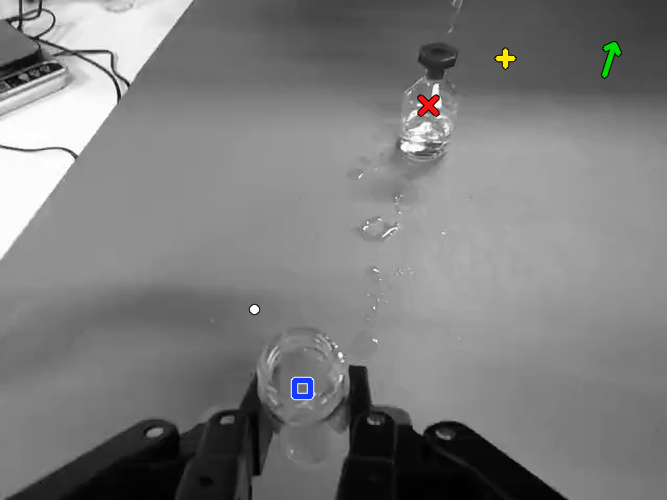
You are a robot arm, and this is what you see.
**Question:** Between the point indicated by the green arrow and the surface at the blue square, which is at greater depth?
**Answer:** the point indicated by the green arrow

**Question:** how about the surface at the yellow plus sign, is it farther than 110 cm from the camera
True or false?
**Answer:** false

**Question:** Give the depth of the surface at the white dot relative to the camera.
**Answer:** approximately 33.9 cm

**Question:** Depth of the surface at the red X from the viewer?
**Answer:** approximately 40.5 cm

